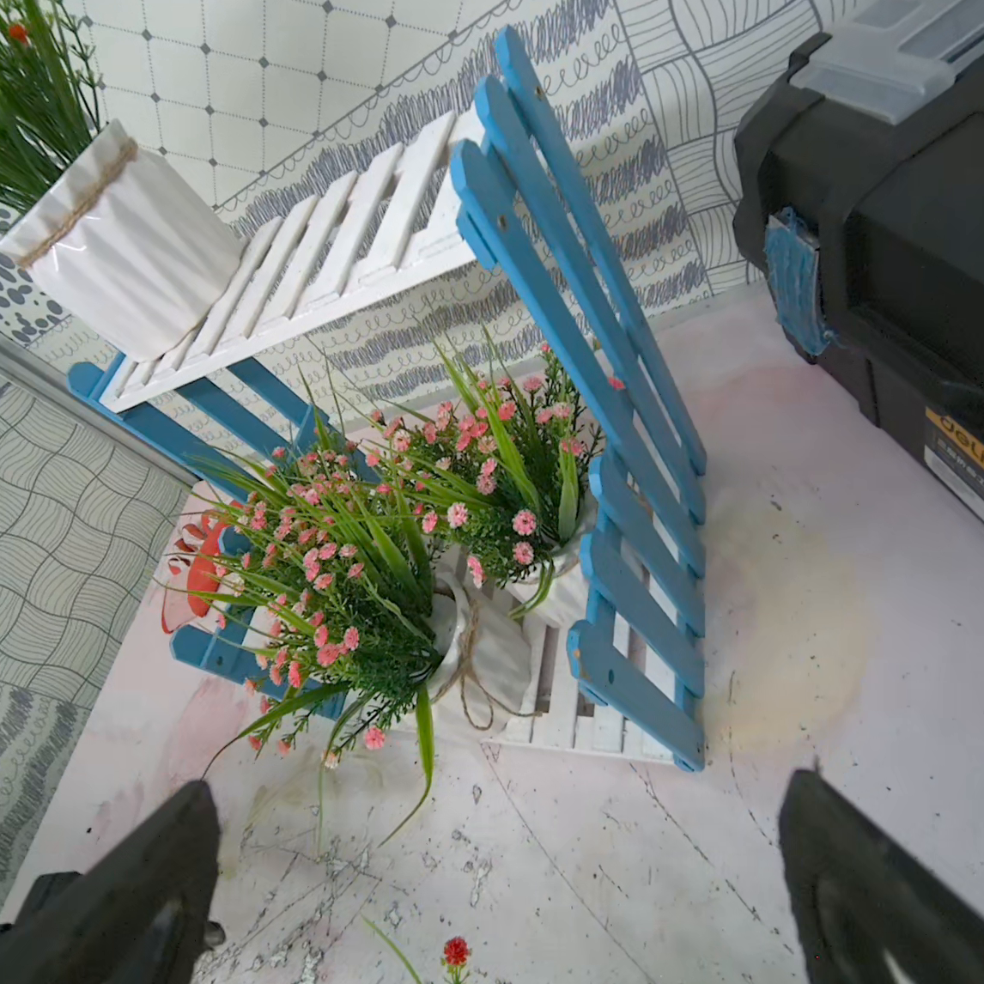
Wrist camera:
(1) Along the line the hand is pointing, how far ahead of the fingertips does the white ribbed pot seen at (x=141, y=260) lie? Reply in plain English.
Solution: Something like 23.4 centimeters.
(2) From the camera's perspective on the wrist, up or down to point at the white ribbed pot seen at (x=141, y=260)? Reply in plain English.
Solution: Move up in the image.
(3) Do we move right or left to line up with the white ribbed pot seen at (x=141, y=260)? Reply in plain English.
Solution: It's left for the white ribbed pot seen at (x=141, y=260).
